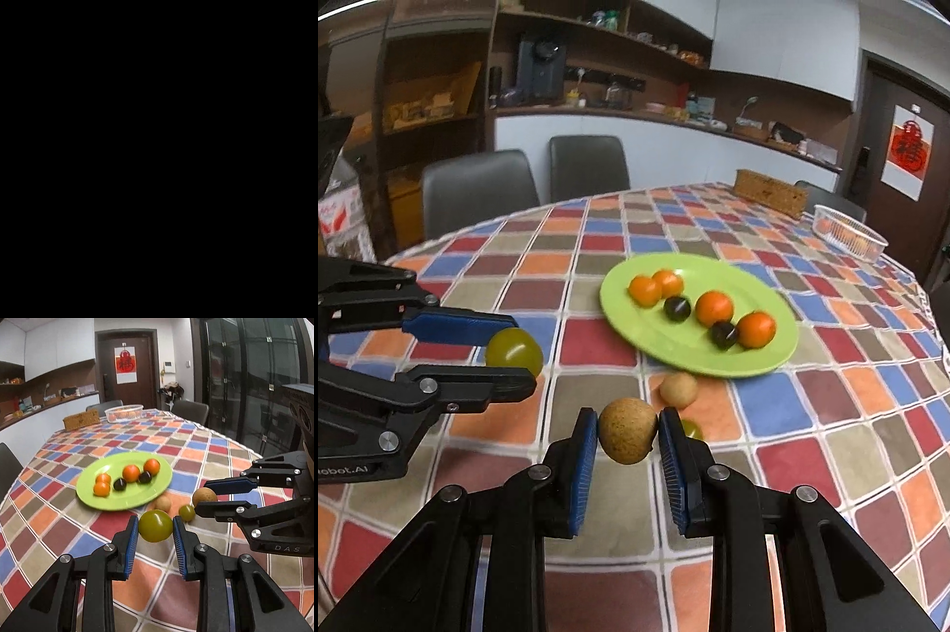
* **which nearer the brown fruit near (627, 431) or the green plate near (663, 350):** brown fruit
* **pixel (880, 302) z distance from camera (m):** 0.452
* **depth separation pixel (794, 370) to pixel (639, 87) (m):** 1.328
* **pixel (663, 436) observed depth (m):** 0.104
